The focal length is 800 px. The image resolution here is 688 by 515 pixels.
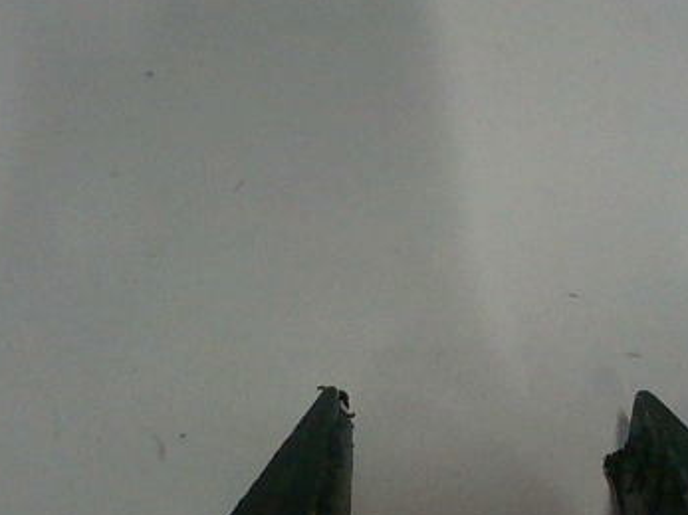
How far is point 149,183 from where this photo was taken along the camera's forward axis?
5.06 inches

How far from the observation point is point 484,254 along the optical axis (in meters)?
0.12

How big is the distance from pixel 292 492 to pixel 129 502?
0.04 meters

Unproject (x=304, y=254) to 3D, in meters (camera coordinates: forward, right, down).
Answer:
(0.120, -0.006, 0.000)

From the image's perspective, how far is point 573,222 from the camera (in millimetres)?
117

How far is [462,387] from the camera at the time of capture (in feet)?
0.36

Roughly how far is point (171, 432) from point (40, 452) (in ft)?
0.06

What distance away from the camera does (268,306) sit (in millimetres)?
117

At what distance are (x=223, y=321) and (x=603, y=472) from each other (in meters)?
0.06

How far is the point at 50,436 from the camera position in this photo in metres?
0.11

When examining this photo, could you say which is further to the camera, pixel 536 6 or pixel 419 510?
pixel 536 6

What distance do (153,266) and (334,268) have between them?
27 mm

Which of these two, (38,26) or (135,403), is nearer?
(135,403)

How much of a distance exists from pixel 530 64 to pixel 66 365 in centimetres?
8.7

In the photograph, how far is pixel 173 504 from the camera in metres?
0.11

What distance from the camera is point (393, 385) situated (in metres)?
0.11

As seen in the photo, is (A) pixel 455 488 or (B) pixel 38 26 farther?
(B) pixel 38 26

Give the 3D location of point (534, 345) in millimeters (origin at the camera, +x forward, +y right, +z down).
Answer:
(110, 27, 12)

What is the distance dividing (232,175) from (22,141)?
0.120 feet

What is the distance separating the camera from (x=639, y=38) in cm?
13.0

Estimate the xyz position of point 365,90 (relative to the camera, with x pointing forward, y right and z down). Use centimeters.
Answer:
(13.2, 0.4, -2.8)
